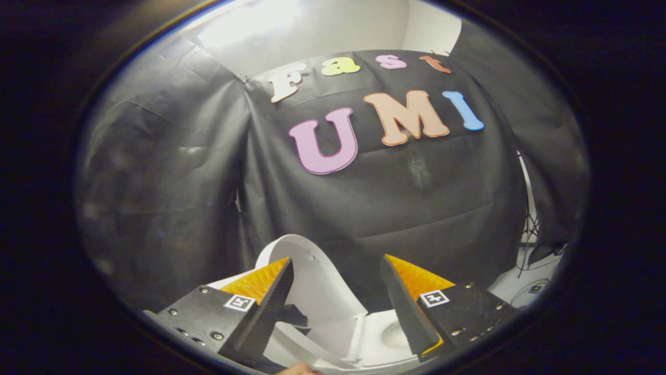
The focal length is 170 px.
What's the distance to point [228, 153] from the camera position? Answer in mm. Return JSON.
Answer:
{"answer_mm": 654}
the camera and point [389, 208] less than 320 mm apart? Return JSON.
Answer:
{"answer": false}
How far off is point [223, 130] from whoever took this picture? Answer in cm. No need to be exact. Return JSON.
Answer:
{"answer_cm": 66}
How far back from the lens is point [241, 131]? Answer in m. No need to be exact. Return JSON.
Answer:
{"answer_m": 0.75}
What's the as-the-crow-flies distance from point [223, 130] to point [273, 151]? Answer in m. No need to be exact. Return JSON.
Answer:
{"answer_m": 0.31}
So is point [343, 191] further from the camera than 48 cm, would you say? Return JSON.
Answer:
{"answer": true}
